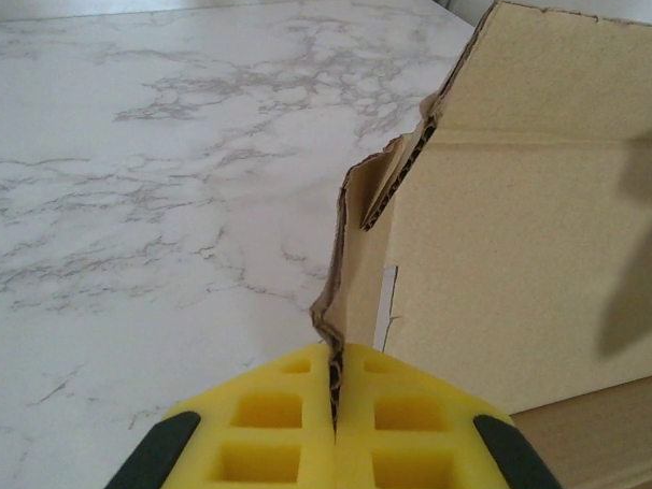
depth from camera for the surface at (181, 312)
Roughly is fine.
around 237 mm
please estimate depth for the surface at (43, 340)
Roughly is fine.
around 212 mm
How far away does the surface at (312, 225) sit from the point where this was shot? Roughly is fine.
around 301 mm
